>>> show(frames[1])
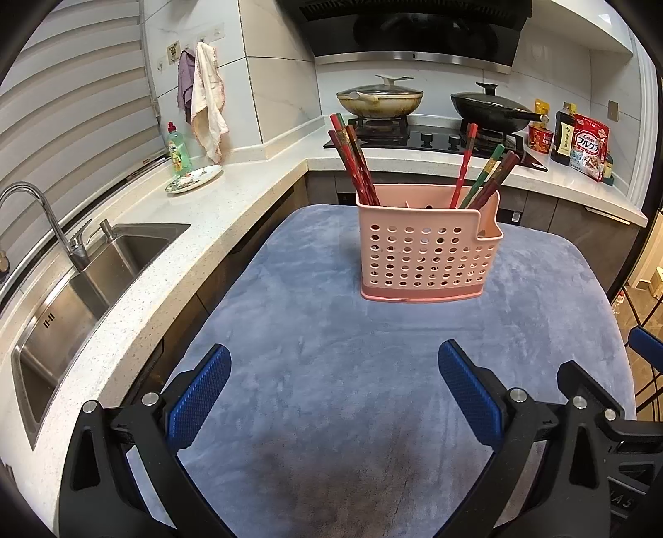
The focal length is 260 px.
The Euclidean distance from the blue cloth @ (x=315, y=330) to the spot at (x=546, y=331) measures 34 centimeters.
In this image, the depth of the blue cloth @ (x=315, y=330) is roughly 32 centimeters.
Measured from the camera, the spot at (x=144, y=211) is 62 centimeters away.
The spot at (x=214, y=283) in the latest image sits 43 centimeters from the camera.
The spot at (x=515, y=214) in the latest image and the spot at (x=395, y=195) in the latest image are 58 centimeters apart.
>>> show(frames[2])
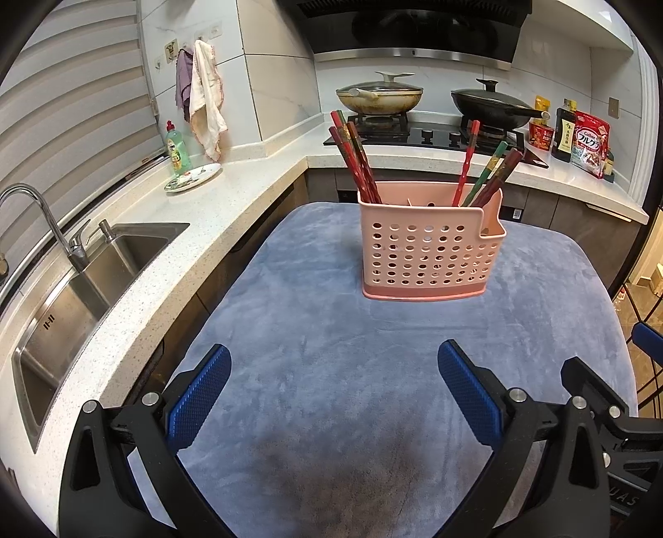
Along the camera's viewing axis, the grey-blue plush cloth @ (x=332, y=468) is 19 centimeters out.
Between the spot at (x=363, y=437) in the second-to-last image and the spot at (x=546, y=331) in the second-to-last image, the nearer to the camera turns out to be the spot at (x=363, y=437) in the second-to-last image.
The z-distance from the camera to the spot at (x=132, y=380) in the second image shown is 24 centimeters.
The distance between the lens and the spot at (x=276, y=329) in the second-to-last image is 33 centimeters.
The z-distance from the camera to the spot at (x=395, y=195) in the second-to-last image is 30 centimeters.
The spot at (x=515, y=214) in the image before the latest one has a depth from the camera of 62 centimeters.
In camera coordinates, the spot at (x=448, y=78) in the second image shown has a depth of 82 centimeters.
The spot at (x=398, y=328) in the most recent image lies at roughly 31 centimeters from the camera.
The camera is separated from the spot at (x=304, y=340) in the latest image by 31 centimeters.
